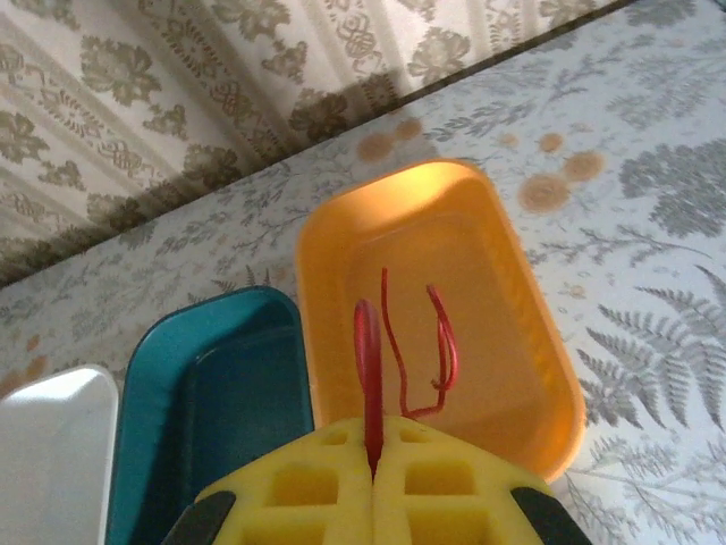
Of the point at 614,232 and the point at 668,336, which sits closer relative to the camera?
the point at 668,336

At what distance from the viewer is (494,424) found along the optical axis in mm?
311

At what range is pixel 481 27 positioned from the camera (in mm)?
442

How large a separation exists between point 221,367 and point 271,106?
27.2cm

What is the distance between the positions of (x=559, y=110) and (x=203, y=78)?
0.340m

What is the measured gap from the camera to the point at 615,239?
1.119ft

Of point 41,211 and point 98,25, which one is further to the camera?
point 41,211

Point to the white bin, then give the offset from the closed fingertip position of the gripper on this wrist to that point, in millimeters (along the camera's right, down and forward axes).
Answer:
[45, 455], offset (-320, 147, 343)

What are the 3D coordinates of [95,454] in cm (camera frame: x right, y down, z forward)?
(-25.8, 17.4, 41.8)

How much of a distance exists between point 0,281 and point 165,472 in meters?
0.439

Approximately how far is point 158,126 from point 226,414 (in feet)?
0.990

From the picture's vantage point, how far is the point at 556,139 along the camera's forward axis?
39.8 cm

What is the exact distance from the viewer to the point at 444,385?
332mm

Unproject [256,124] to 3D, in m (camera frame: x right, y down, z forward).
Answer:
(-0.120, -0.162, 0.483)

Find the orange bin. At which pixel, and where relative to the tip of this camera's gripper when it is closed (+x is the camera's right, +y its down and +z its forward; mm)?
(533, 342), offset (119, 15, 224)

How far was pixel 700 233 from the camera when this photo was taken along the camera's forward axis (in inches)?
12.64

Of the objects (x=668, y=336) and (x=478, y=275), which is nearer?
(x=668, y=336)

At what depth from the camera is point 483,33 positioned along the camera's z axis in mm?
449

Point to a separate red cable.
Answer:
(369, 353)

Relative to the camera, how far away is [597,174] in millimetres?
369
